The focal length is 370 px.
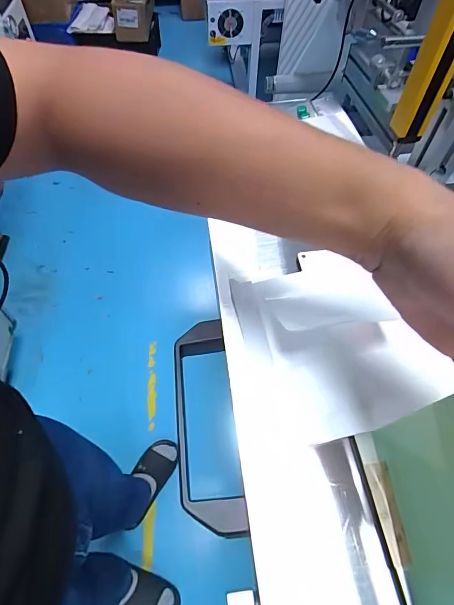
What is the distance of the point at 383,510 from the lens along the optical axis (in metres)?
0.219

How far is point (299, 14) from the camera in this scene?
1.565m

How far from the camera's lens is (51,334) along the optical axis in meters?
1.552

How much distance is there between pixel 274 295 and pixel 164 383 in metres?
1.241

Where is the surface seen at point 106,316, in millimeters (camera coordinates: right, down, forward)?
(-523, 52, 1584)

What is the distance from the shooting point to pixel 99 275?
5.526 ft

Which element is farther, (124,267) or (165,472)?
(124,267)

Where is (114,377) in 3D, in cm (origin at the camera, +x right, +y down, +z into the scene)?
(-44.2, 28.4, 146.2)

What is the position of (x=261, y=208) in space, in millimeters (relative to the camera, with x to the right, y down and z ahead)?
(17, -49, 184)

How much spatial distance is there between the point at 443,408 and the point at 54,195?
2.154 metres

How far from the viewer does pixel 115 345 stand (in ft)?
5.049

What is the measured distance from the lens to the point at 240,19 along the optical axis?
5.337ft

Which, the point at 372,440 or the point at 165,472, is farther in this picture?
the point at 165,472

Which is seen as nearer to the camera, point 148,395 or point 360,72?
point 360,72

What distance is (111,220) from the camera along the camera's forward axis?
5.917 feet

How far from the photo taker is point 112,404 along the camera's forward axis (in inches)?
55.01

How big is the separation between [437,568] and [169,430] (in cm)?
123.5

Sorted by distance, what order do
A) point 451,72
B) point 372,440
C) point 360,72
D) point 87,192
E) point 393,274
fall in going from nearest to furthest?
point 393,274 < point 372,440 < point 451,72 < point 360,72 < point 87,192

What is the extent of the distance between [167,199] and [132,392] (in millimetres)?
1312

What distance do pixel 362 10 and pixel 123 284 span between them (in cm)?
135.8

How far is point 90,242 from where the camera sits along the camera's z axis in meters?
1.799

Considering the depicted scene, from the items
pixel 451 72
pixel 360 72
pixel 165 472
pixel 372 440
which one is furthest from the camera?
pixel 165 472

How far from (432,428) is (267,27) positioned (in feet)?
6.985
